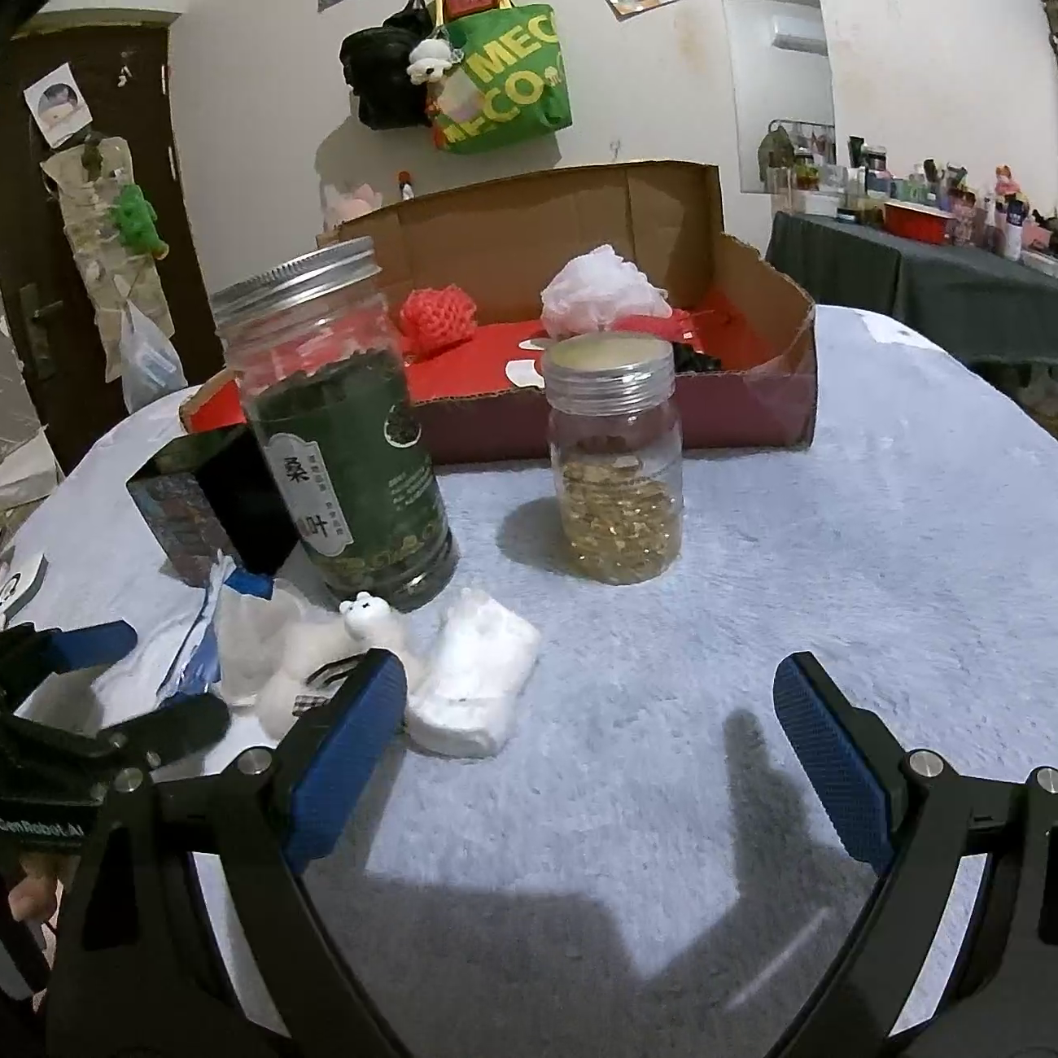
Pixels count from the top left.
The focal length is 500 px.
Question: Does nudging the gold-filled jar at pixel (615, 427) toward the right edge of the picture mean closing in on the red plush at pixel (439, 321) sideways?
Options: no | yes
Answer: no

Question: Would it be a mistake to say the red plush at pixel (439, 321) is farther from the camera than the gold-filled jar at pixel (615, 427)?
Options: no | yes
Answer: no

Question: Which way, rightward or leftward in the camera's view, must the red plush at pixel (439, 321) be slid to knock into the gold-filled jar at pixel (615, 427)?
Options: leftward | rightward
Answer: rightward

